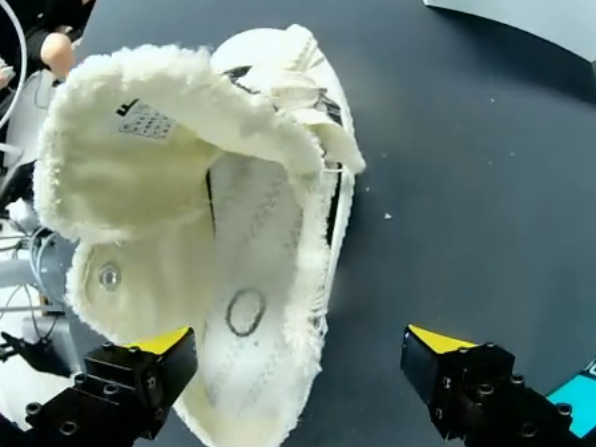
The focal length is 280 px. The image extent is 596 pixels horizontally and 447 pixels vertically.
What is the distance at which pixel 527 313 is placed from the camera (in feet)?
0.527

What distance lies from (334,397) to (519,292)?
16.1 cm

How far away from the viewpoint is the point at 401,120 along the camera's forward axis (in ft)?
0.584

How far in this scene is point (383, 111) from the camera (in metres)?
0.179

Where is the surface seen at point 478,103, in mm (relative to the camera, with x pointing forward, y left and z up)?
(175, -141, 97)

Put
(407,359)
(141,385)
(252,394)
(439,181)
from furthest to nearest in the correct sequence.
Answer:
(439,181) > (252,394) > (407,359) > (141,385)

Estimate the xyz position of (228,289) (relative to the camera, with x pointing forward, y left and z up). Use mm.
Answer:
(168, 43, -40)

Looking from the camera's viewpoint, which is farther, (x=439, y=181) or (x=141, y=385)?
(x=439, y=181)

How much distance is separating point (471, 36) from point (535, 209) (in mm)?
164

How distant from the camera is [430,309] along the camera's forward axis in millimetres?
168

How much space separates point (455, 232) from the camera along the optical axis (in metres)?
0.170

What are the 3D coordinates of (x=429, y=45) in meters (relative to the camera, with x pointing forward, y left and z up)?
(0.181, -0.106, 0.148)

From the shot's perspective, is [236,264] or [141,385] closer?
[141,385]

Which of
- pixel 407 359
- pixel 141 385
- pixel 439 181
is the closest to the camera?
pixel 141 385

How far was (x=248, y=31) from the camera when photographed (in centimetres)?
18.7

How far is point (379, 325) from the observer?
170mm

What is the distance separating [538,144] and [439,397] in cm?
22.6

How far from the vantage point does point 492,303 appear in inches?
6.47

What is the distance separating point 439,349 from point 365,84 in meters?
0.175

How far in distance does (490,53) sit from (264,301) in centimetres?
28.1

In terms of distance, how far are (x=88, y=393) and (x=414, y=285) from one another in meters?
0.179

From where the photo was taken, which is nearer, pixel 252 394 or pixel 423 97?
pixel 252 394

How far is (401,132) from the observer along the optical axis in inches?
6.98
